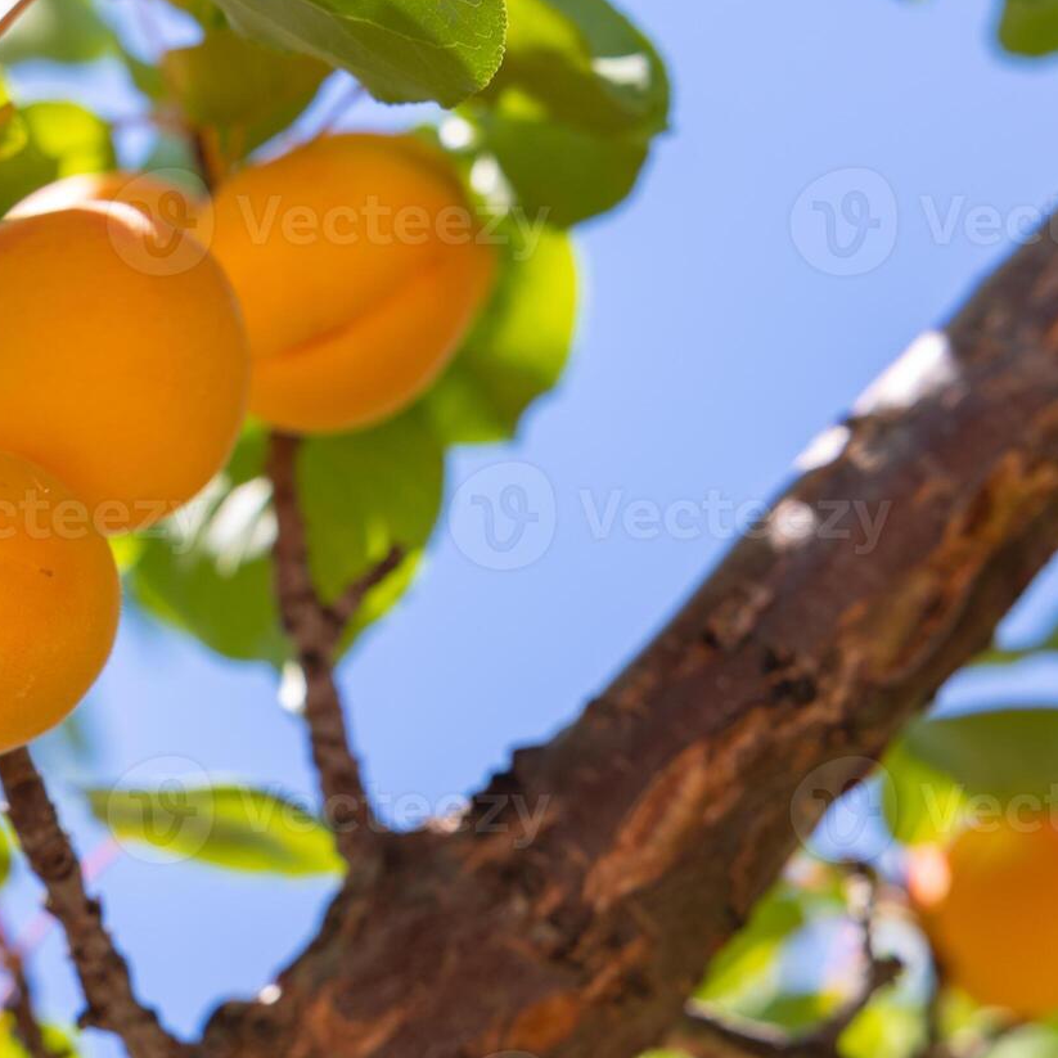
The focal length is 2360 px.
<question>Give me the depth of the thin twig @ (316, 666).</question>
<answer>Around 380 mm.</answer>
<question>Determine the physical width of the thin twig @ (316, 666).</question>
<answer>Around 5 mm.</answer>
